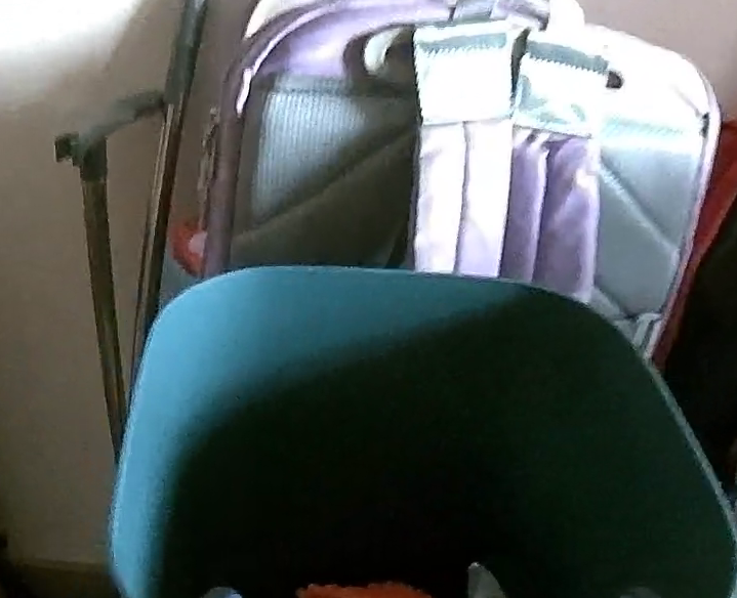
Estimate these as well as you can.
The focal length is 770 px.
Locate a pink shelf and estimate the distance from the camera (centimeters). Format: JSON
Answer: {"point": null, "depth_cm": null}
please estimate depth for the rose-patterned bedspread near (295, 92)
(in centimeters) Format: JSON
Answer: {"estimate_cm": null}
Is there a purple bag in view? Format: JSON
Answer: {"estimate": true}
